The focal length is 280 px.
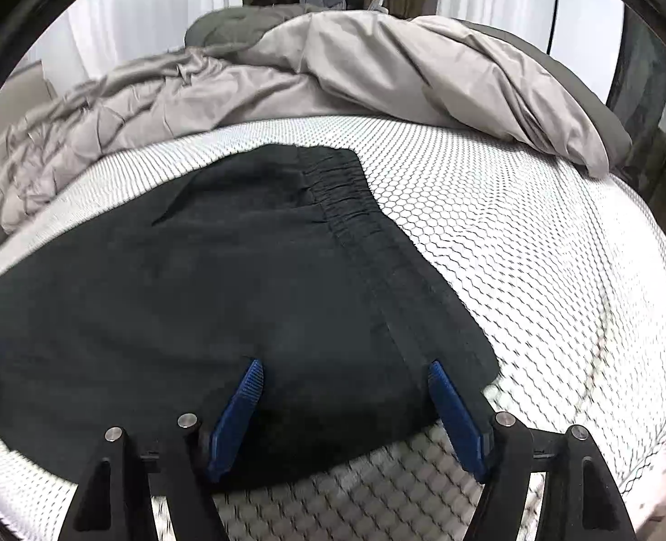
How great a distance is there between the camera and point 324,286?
167 mm

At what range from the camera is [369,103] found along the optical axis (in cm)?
42.4

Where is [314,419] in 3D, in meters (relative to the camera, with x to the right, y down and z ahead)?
(-0.009, 0.068, 0.115)

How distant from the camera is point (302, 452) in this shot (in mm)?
108

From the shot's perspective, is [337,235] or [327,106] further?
[327,106]

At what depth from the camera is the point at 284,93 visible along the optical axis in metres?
0.457

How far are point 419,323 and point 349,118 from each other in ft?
1.425

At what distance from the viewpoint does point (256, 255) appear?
18.6cm

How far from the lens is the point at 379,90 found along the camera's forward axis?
40.3cm

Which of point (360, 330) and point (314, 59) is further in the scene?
point (314, 59)

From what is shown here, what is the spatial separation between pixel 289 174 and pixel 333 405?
194mm

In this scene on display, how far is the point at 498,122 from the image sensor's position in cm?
34.7

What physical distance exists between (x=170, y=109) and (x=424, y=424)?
0.689 metres

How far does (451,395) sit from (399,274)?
95 millimetres

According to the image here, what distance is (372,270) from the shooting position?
0.177 meters

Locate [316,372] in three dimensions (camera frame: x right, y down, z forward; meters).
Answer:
(-0.008, 0.049, 0.128)

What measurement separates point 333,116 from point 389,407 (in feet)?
1.647

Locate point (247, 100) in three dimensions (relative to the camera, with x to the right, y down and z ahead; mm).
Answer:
(-167, -333, 455)

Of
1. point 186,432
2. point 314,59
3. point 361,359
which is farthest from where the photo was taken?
point 314,59

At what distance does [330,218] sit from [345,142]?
0.224m

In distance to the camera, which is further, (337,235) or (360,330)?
(337,235)

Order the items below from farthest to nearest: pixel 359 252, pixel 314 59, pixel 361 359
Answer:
1. pixel 314 59
2. pixel 359 252
3. pixel 361 359

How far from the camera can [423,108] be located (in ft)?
1.308
